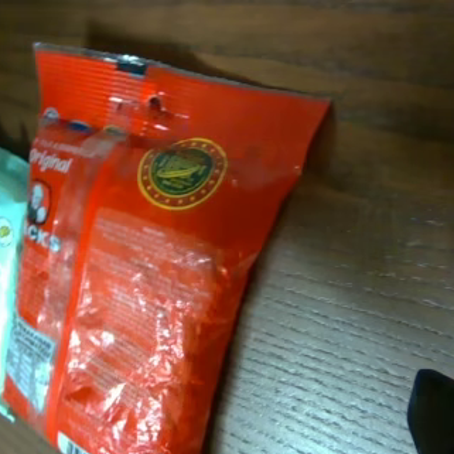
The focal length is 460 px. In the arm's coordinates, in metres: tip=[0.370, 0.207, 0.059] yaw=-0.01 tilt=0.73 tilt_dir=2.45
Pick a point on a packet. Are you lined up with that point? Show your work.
Packet: pixel (169, 150)
Spot straight below the gripper: (287, 359)
Gap right in the picture ≈ -0.031 m
Gap up in the picture ≈ 0.068 m
Picture right, in the arm's axes = (cos(yaw), sin(yaw)) = (cos(-0.01), sin(-0.01)) = (1.000, -0.010)
Picture up, in the arm's axes = (-sin(yaw), cos(yaw)) = (0.010, 1.000)
Move = gap right × picture right + gap up × picture up = -0.031 × (1.000, -0.010) + 0.068 × (0.010, 1.000) = (-0.030, 0.068) m
New position = tip + move = (0.370, 0.207) + (-0.030, 0.068) = (0.340, 0.275) m
Distance to move = √((-0.030)² + 0.068²) = 0.074 m
Lined up (within 0.02 m)? 0.074 ≥ 0.02, so no
